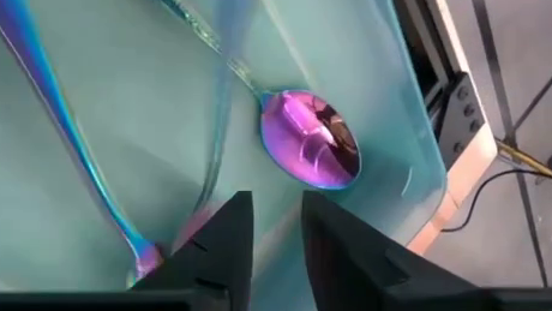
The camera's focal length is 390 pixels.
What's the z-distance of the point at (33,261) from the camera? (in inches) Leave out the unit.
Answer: 6.4
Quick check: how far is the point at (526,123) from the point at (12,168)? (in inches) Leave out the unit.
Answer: 116.6
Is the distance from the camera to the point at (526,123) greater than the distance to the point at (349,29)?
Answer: yes
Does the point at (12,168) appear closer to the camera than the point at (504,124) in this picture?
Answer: yes
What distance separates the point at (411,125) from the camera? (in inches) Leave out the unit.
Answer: 8.0
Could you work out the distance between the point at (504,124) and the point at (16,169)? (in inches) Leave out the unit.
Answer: 106.8
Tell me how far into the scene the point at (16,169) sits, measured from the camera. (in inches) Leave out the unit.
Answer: 5.7
